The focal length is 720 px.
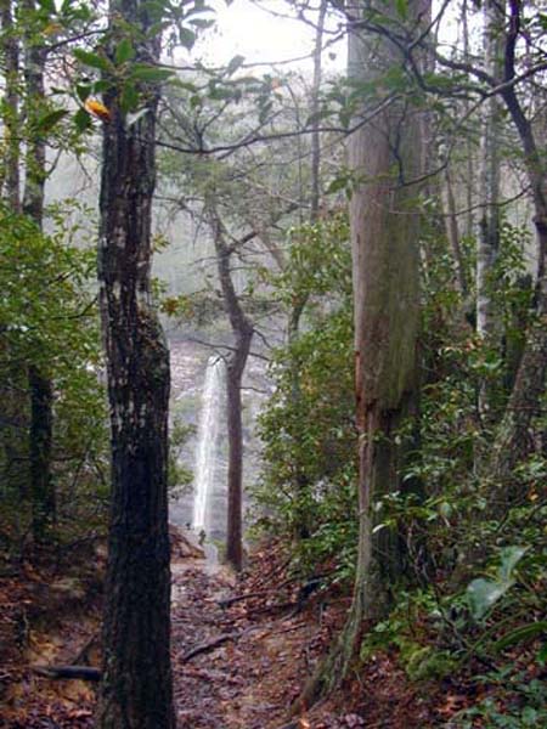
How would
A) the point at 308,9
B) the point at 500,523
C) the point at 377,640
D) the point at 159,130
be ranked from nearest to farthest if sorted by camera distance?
the point at 308,9, the point at 500,523, the point at 377,640, the point at 159,130

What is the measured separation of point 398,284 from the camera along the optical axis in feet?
16.1

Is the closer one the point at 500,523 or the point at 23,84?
the point at 500,523

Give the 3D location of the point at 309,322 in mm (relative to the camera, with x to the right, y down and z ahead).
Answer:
(482, -563, 9641)

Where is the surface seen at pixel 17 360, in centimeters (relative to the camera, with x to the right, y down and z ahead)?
(-227, -4, 638)

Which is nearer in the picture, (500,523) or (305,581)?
(500,523)

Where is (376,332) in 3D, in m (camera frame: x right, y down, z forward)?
(0.70, -0.22, 4.90)

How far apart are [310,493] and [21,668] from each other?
12.2 ft

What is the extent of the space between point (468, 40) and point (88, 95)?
6717 mm

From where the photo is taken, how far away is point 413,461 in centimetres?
489

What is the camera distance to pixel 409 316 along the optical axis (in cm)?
492

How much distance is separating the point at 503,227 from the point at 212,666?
522cm

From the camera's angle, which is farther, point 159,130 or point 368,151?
point 159,130

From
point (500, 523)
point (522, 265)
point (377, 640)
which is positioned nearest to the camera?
point (500, 523)

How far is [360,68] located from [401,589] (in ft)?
10.7

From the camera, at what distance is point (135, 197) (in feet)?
14.0

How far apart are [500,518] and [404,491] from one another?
126 centimetres

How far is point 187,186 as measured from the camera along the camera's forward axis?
13516 mm

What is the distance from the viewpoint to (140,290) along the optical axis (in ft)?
14.1

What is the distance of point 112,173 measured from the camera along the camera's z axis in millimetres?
4230

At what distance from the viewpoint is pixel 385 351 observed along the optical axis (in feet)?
16.0

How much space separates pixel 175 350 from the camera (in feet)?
119

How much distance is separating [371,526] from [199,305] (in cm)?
979
